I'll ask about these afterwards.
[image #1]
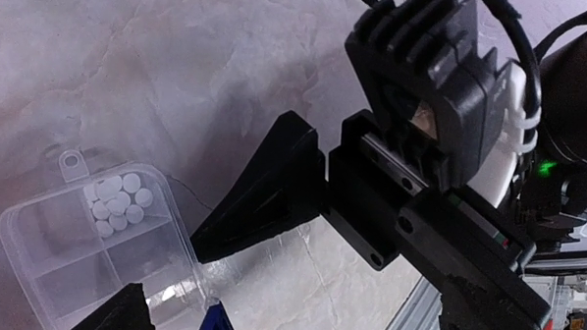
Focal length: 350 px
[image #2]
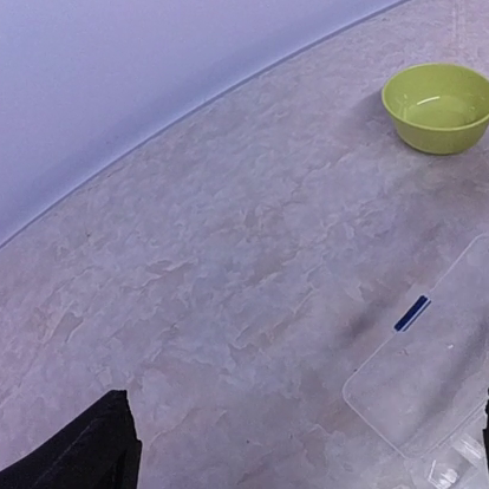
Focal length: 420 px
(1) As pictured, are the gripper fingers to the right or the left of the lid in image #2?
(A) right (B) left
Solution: (B)
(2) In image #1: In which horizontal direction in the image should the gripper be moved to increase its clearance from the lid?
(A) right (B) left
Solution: (A)
